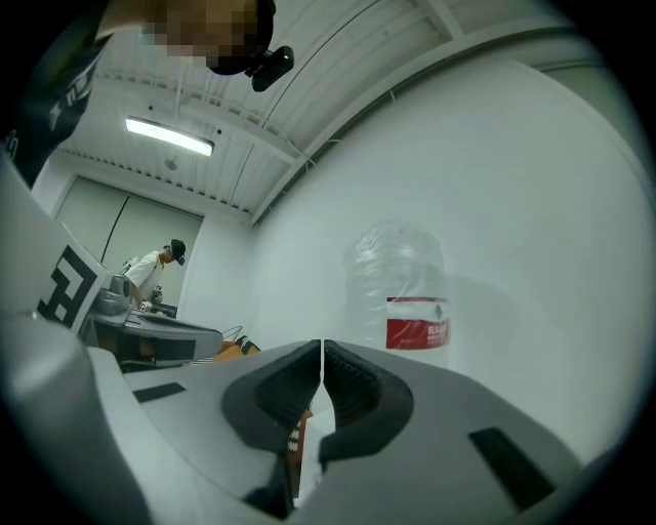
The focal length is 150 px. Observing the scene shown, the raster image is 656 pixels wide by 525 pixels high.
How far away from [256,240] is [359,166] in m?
2.250

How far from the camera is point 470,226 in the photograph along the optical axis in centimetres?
41.1

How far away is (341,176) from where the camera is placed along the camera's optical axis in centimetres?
111.5

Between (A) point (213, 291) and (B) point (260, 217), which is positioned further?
(B) point (260, 217)

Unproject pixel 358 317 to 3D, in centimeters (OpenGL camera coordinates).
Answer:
(6.5, -12.1, -33.3)

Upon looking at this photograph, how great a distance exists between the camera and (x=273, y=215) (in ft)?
7.332

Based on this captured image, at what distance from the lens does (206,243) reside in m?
2.299

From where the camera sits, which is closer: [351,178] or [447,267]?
[447,267]

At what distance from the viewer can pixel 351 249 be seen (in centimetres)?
41.3

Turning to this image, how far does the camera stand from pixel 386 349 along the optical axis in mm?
263

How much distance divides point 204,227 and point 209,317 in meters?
1.586

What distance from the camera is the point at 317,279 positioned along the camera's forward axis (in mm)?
1002

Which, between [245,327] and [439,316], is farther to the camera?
[245,327]

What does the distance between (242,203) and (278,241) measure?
158.8 centimetres

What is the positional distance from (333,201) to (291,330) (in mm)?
1009

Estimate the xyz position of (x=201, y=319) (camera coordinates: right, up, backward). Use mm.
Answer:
(-2085, -909, -2014)

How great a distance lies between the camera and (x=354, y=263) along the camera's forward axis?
1.263 feet
